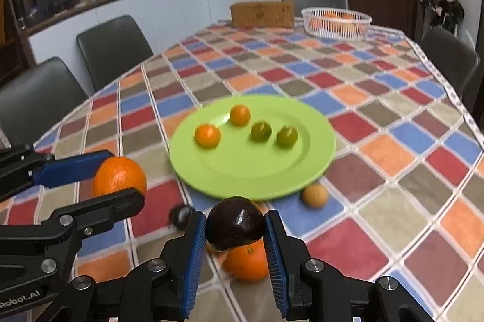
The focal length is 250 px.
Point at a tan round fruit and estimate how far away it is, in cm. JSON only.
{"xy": [314, 195], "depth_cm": 24.6}
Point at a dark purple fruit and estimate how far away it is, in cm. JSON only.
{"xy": [236, 223], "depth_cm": 11.1}
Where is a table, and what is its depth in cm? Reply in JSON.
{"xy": [394, 236], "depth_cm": 21.1}
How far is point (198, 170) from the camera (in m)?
0.300
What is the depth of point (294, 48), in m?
0.679
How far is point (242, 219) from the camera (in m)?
0.112
